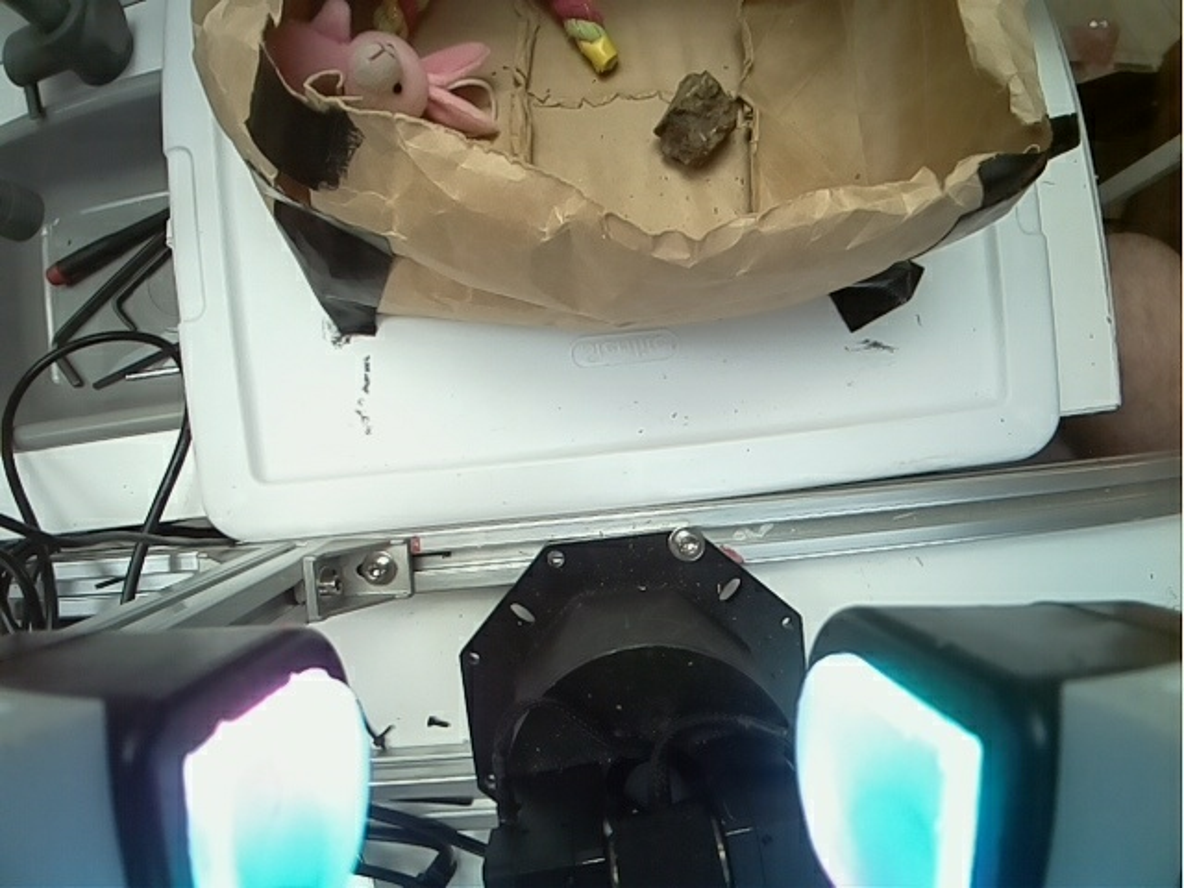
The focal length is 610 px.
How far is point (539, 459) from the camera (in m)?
0.280
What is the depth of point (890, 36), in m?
0.253
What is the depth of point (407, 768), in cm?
28.1
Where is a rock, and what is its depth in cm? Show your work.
Pixel: (698, 115)
Endpoints: (669, 106), (727, 139)
Apparent span = sqrt((727 - 669)^2 + (139 - 106)^2) = 67 px
True span ≈ 2.9 cm
Depth = focal length * true span / apparent span = 610 * 2.9 / 67 = 26.4 cm
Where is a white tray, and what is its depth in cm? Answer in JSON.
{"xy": [611, 417], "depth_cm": 27.9}
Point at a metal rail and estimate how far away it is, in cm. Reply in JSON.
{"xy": [777, 537], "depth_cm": 27.3}
